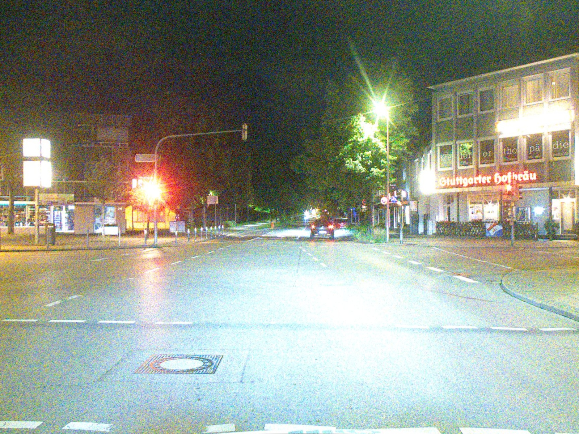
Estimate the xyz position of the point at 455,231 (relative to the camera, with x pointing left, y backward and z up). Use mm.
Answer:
(-11186, -39234, -930)

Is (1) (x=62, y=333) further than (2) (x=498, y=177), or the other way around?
(2) (x=498, y=177)

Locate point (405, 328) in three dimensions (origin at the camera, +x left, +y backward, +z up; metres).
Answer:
(-1.61, -8.13, -1.48)

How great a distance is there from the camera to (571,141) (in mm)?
33140

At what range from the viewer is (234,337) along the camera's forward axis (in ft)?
24.4

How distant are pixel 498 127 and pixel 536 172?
3698 mm

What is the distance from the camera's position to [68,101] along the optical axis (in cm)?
5704

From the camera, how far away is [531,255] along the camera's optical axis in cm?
2394

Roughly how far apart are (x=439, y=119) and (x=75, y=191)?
31.5 m

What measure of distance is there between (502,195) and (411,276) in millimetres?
23798

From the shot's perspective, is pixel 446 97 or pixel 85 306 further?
pixel 446 97

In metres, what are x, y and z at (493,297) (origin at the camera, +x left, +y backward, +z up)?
(-4.03, -11.45, -1.51)

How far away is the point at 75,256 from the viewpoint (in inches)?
941

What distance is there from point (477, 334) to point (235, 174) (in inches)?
2458

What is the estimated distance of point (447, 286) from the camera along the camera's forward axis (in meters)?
13.3

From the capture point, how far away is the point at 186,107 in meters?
60.7

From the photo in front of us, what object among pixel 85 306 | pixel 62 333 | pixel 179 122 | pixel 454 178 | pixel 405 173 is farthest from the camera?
pixel 179 122

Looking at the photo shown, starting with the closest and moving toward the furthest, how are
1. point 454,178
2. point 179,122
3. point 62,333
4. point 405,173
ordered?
point 62,333 < point 454,178 < point 405,173 < point 179,122

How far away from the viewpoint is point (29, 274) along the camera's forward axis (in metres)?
16.3

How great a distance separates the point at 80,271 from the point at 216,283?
553cm

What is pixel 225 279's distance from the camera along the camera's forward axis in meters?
14.3

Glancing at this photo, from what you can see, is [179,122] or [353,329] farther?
[179,122]

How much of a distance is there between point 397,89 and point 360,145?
476cm
